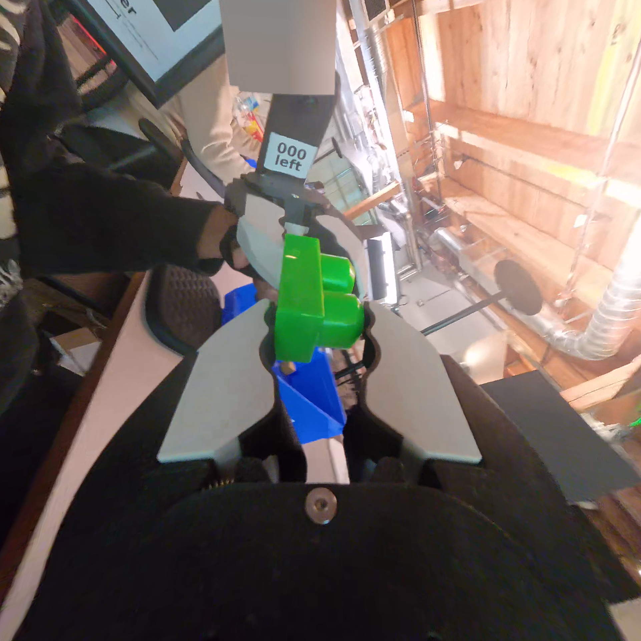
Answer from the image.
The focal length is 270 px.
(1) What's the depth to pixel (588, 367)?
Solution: 140.7 inches from the camera.
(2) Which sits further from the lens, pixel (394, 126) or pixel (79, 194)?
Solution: Pixel (394, 126) is farther.
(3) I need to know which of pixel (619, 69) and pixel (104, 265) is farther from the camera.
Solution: Looks like pixel (619, 69).
